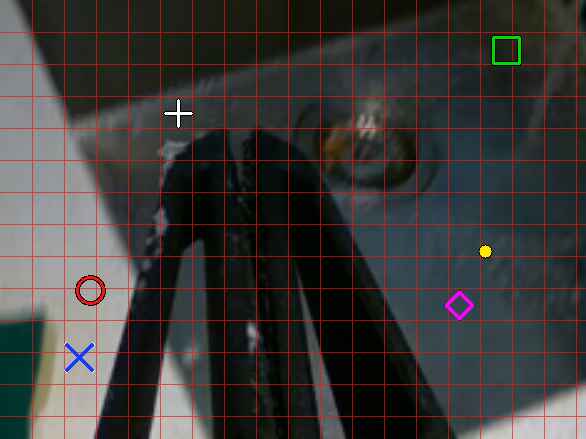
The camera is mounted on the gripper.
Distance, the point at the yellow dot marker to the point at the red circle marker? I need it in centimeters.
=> 36.6 cm
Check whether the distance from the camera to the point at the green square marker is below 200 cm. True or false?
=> true
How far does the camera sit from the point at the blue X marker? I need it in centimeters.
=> 44.5 cm
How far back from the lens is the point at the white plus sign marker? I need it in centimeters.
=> 77.5 cm
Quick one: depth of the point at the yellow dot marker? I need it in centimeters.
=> 73.8 cm
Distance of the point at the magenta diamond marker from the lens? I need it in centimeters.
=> 71.0 cm
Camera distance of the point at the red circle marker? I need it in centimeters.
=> 46.8 cm
